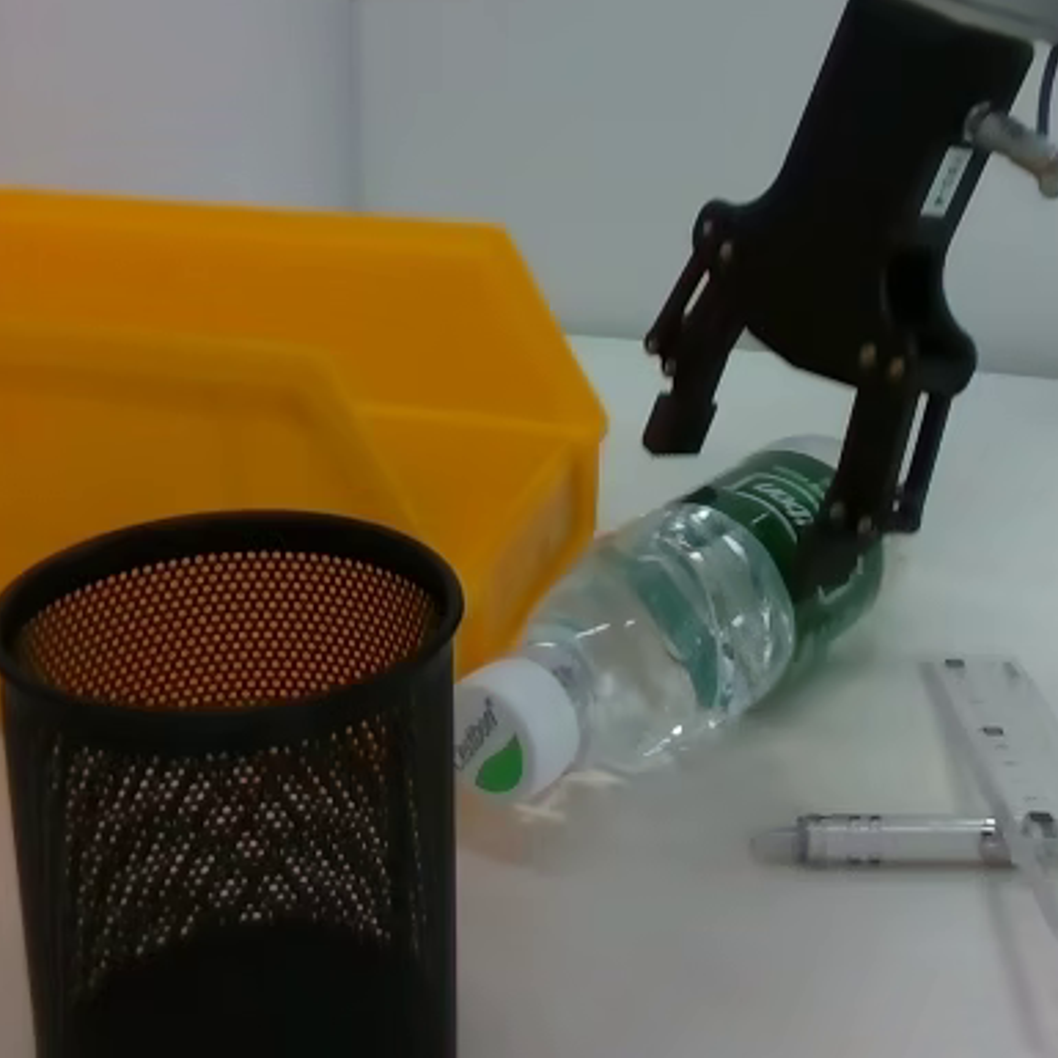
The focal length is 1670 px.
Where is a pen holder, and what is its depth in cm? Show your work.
Location: (229, 814)
Edge pixels: (9, 784), (452, 784)
Size in pixels = 452 - 9 = 443 px
True size ≈ 7.3 cm
Distance = focal length · true size / size in pixels = 1670 · 7.3 / 443 = 27.5 cm
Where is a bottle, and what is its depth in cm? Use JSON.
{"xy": [677, 630], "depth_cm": 42.1}
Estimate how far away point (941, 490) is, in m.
0.625
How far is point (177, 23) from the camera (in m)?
0.667
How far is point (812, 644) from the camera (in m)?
0.457
